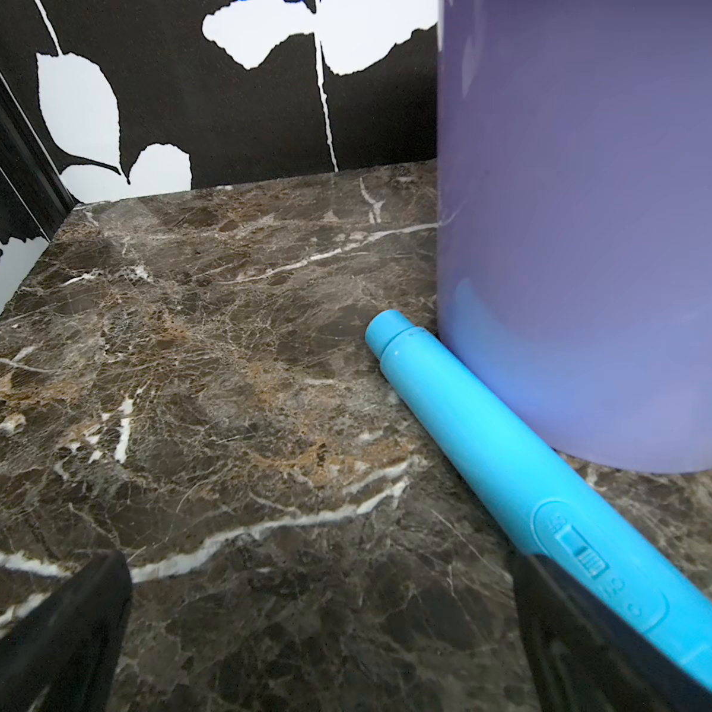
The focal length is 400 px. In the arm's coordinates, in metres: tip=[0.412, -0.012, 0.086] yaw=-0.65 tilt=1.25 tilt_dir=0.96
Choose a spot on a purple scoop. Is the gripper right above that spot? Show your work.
Purple scoop: pixel (670, 142)
Where the gripper would land: (342, 638)
Gap right in the picture ≈ 0.081 m
Gap up in the picture ≈ 0.055 m
Picture right, in the arm's axes = (cos(yaw), sin(yaw)) = (cos(-0.65), sin(-0.65)) = (0.796, -0.605)
Picture up, in the arm's axes = (-sin(yaw), cos(yaw)) = (0.605, 0.796)
Move = gap right × picture right + gap up × picture up = 0.081 × (0.796, -0.605) + 0.055 × (0.605, 0.796) = (0.098, -0.005) m
New position = tip + move = (0.412, -0.012) + (0.098, -0.005) = (0.510, -0.017) m
Length of the move = √(0.098² + (-0.005)²) = 0.098 m
Lined up (within 0.02 m)? 0.098 ≥ 0.02, so no
